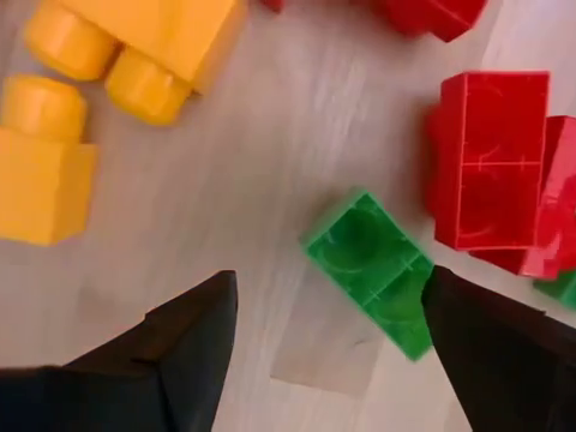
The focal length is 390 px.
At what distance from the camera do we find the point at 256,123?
6.68 inches

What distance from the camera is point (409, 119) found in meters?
0.174

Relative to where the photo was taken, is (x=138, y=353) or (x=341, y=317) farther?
(x=341, y=317)

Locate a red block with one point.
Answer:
(495, 162)

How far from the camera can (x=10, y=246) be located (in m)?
0.170

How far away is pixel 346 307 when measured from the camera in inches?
7.35

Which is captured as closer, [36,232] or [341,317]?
[36,232]

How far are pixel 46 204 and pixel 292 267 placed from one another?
0.334 ft

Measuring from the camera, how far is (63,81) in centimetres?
16.0

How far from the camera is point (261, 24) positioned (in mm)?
163

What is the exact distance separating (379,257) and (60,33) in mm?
138

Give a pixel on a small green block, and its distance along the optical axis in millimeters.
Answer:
(369, 270), 148 millimeters

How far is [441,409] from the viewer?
0.655 ft

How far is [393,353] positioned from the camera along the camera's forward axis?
0.193 meters

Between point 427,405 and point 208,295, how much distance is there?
16.5 centimetres

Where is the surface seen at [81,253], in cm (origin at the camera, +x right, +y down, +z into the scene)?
(-9.2, 1.7, 17.3)

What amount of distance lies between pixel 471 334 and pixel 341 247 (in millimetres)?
76

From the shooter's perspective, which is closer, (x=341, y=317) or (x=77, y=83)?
(x=77, y=83)

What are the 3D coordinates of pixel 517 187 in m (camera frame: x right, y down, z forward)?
(0.086, -0.011, 0.145)
